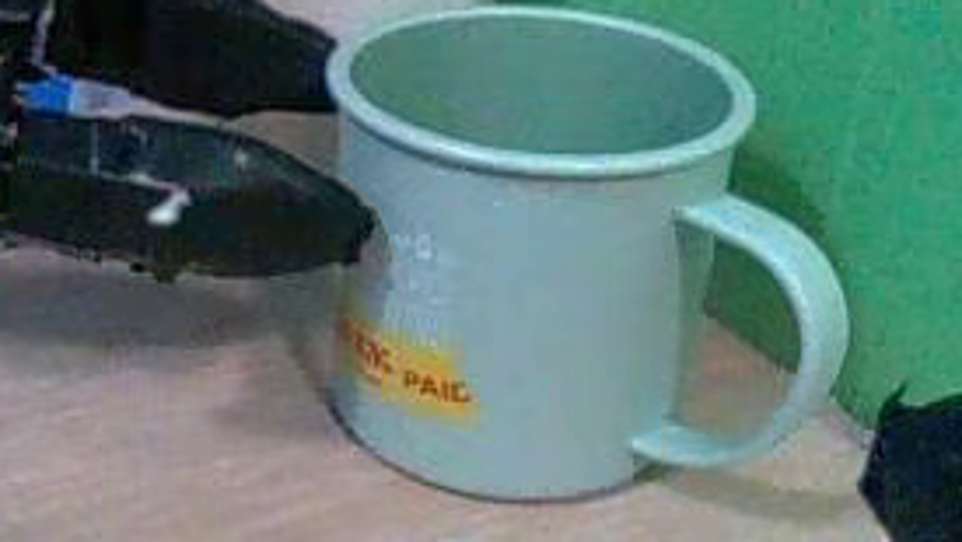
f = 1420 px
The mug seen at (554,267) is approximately 86 millimetres in width.
